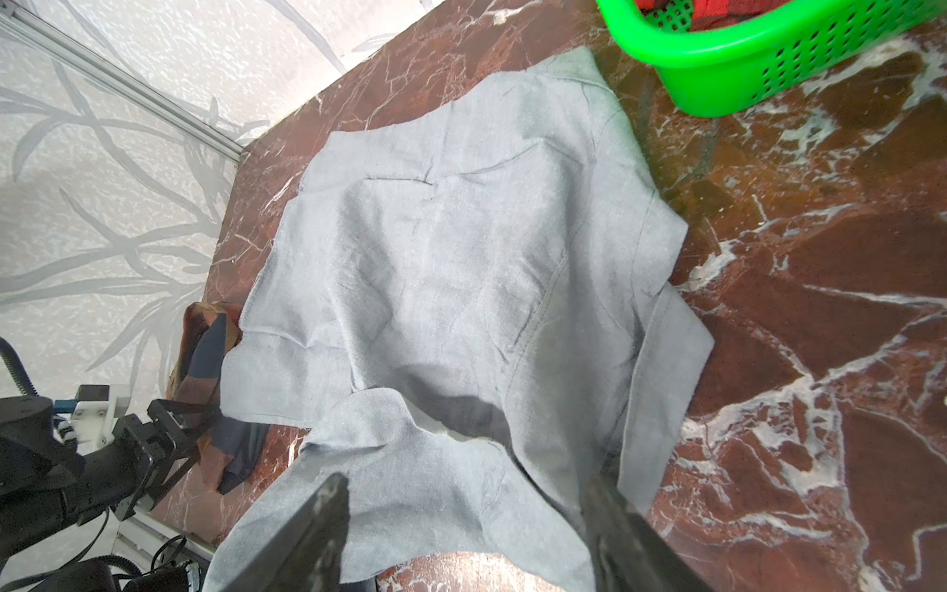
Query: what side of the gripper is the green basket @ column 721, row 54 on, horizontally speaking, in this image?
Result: right
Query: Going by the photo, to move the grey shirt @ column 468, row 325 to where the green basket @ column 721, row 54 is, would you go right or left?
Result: right
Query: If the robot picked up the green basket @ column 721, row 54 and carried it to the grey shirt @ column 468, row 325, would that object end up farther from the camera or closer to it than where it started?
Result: farther
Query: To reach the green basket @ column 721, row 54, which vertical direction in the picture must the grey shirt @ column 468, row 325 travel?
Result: up
